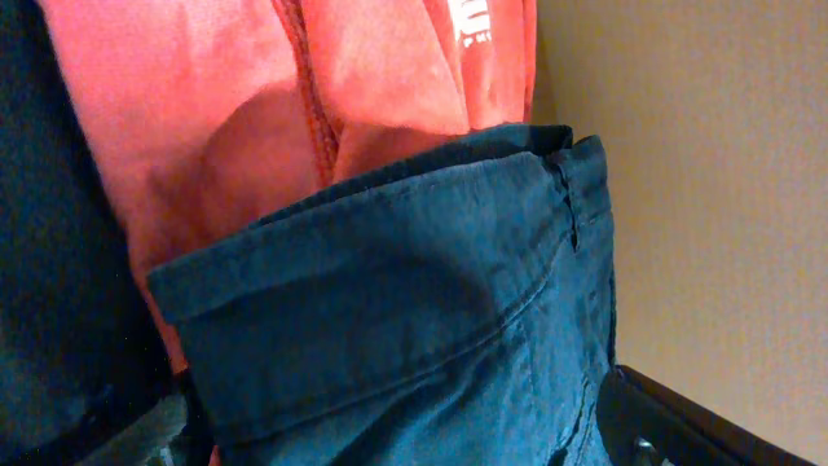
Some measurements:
Pulling the dark cloth at (82, 350) to centre it in the picture: is the trailing edge its left or right side? Answer: left
Say the dark cloth at (82, 350) is blown rightward. Does it drift toward the middle or the edge of the image? Answer: the middle
